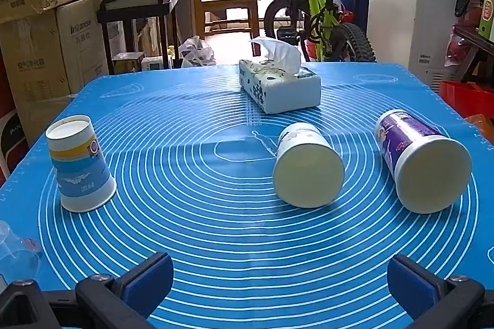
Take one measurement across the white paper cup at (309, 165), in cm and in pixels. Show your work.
Actual span ~ 6.4 cm
Endpoints: (275, 160), (345, 172)
Span in pixels = sqrt((345 - 275)**2 + (172 - 160)**2) = 71 px
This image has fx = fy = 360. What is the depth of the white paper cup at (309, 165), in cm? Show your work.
Distance from the camera = focal length * actual span / span in pixels = 360 * 6.4 / 71 = 32.5 cm
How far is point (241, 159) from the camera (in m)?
0.41
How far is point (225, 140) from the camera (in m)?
0.44
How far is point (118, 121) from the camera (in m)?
0.50
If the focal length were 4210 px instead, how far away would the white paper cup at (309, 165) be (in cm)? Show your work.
Distance from the camera = focal length * actual span / span in pixels = 4210 * 6.4 / 71 = 379.5 cm
